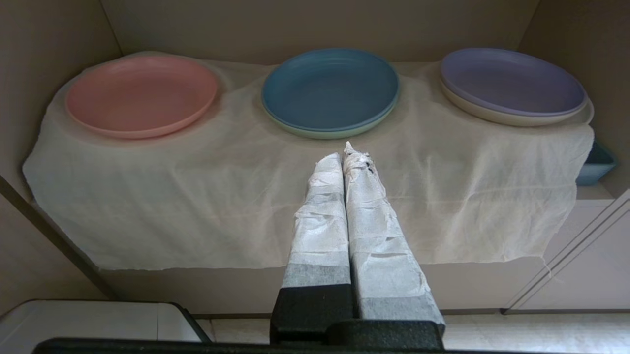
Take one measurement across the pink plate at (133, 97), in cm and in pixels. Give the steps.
True span ≈ 19.3 cm
Endpoints: (66, 97), (214, 97)
Span in the image = 214 - 66 = 148 px
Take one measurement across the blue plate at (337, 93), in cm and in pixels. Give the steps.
True span ≈ 18.9 cm
Endpoints: (262, 93), (397, 93)
Span in the image = 397 - 262 = 135 px
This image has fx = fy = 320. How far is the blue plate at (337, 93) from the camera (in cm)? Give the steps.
Depth = focal length · true span / span in the image = 320 · 18.9 / 135 = 44.8 cm
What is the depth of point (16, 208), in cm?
38.7
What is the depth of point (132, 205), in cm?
41.0
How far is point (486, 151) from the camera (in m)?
0.402
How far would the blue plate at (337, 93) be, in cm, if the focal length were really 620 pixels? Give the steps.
Depth = focal length · true span / span in the image = 620 · 18.9 / 135 = 86.8 cm
